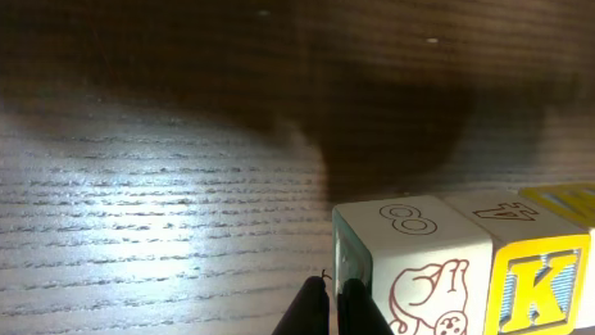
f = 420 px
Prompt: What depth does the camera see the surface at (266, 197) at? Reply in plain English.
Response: Roughly 12.7 cm from the viewpoint.

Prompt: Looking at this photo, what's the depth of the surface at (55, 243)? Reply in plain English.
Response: 11.4 cm or so.

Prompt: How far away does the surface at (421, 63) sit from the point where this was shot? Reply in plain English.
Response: The camera is 12.1 cm from the surface at (421, 63).

